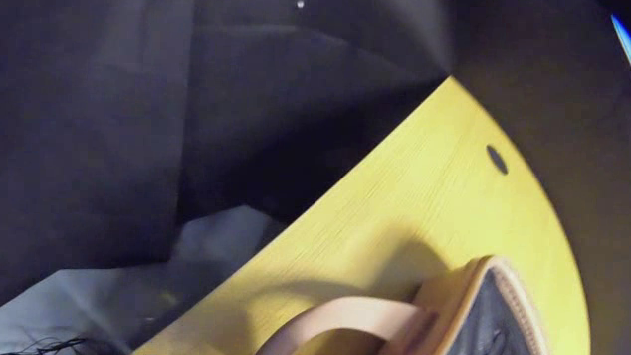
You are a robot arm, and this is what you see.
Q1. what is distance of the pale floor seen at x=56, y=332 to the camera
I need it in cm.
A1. ~45.6 cm

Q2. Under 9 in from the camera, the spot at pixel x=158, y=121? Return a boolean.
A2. false

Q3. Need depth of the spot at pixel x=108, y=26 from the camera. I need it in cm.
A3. ~26.2 cm

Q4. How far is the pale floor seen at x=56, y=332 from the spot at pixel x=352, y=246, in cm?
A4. ~72.5 cm

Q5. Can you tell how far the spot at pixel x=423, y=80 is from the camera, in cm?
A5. ~57.3 cm

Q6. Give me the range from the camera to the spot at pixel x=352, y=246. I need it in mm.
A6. ~215 mm

